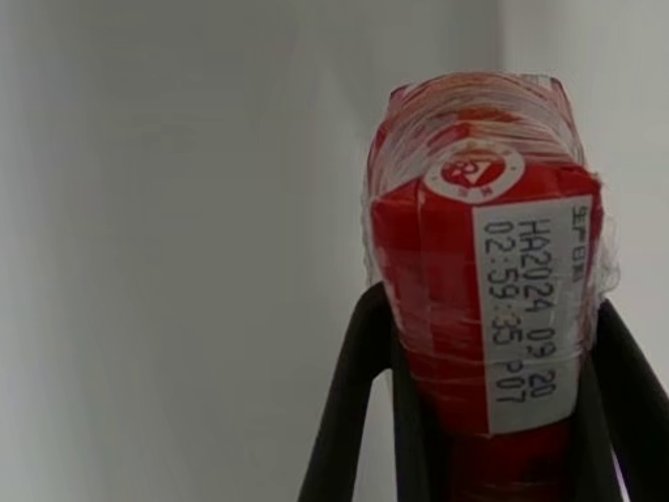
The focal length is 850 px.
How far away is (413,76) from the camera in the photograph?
0.715ft

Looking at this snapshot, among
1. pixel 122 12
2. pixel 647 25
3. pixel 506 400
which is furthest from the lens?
pixel 122 12

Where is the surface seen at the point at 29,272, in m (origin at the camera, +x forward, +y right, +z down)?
(0.239, -0.082, 0.007)

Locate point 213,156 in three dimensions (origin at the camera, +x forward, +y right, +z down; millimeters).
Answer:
(228, -31, -24)

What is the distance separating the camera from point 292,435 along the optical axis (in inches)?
9.14

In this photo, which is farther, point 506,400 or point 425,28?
point 425,28

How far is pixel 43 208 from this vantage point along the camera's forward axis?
0.24 m

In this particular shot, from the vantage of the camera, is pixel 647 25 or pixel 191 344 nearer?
pixel 647 25

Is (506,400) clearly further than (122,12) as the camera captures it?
No

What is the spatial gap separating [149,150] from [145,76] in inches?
0.74

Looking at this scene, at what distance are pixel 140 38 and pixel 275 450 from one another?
11.4 centimetres

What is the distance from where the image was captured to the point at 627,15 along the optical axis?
0.682 ft

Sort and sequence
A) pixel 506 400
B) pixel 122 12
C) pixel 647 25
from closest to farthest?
pixel 506 400
pixel 647 25
pixel 122 12

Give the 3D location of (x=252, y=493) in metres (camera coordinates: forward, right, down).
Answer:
(0.235, -0.023, 0.068)

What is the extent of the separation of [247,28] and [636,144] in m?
0.10

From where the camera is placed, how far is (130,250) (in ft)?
0.77

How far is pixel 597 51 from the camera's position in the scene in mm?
210

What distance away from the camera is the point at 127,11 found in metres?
0.23

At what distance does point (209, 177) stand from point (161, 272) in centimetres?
2.9

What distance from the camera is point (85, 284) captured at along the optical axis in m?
0.24

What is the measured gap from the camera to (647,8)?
0.21 m

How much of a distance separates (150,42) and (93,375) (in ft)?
0.30
